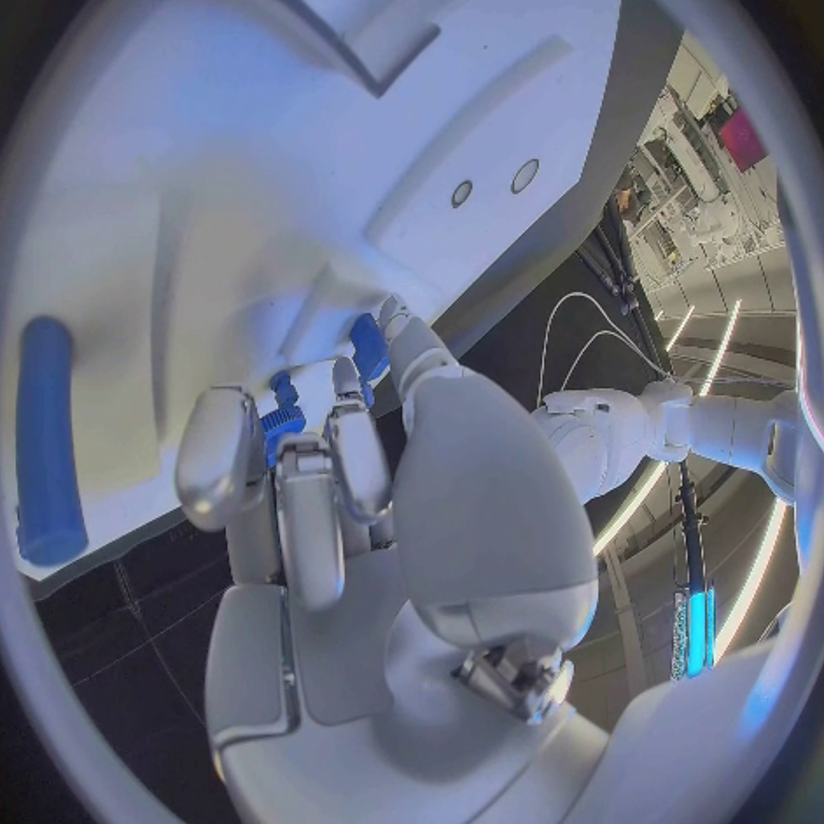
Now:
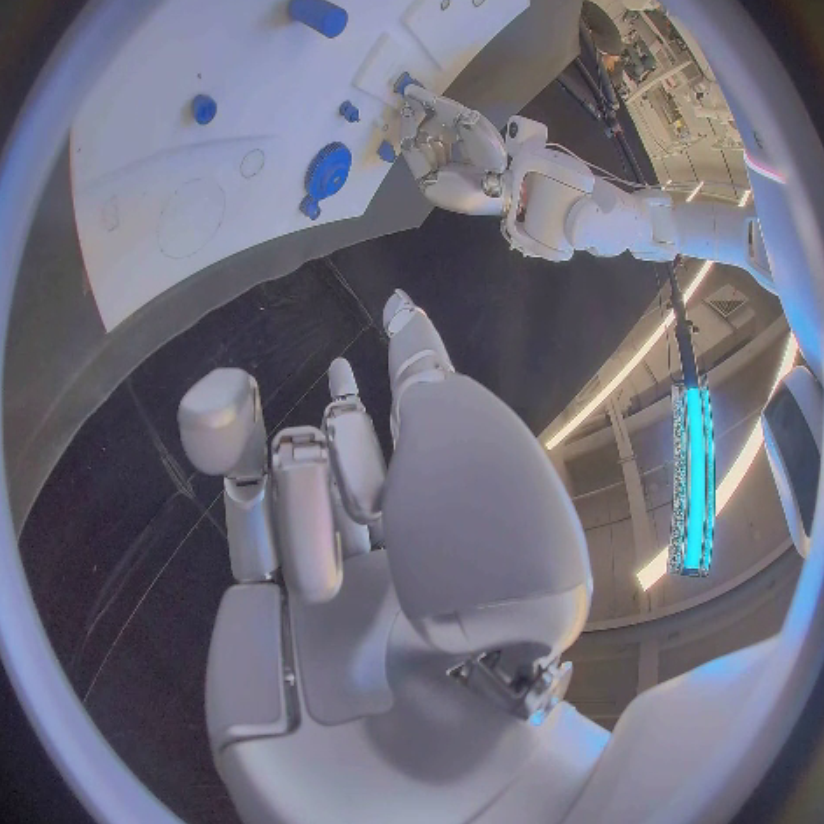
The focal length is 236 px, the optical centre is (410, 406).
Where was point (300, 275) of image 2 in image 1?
hidden
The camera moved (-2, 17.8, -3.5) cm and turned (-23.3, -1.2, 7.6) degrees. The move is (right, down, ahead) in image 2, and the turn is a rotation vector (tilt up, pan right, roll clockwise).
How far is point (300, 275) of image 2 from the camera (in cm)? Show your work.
In image 1: hidden, so can't triangulate
Estimated depth: about 73.8 cm
